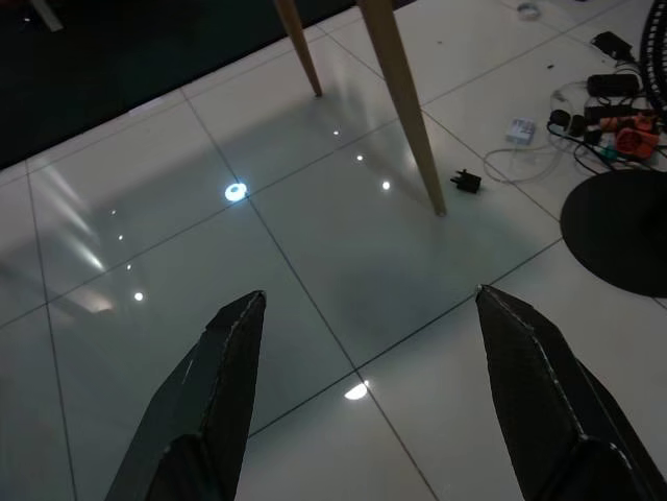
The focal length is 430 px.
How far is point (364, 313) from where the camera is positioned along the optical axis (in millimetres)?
855

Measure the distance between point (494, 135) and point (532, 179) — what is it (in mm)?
167

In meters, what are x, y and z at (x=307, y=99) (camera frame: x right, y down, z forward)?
(-0.085, -0.447, 1.258)

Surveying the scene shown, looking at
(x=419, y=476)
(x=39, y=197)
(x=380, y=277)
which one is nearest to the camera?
(x=419, y=476)

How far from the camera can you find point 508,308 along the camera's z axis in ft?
0.319

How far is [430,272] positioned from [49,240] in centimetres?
95.0

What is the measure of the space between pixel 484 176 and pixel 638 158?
1.110 feet

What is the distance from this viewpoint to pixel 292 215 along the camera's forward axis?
1.016 meters

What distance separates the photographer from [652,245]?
33.04 inches

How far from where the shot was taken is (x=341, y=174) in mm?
1068

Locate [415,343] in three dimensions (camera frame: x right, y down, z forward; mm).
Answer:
(149, 176, 807)

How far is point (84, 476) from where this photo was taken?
761mm

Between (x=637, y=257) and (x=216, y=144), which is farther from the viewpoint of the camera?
(x=216, y=144)

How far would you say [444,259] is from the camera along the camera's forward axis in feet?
2.938

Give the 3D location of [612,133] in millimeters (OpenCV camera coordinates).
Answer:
(654, -280, 1004)

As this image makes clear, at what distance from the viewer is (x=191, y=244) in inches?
39.70

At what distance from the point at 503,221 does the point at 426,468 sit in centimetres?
52.7

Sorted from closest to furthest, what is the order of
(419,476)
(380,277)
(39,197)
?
(419,476)
(380,277)
(39,197)

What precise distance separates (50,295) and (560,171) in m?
1.212

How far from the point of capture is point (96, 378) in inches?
33.60

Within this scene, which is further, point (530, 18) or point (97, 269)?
point (530, 18)

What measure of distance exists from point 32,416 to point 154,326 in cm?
27.5

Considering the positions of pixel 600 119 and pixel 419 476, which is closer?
pixel 419 476
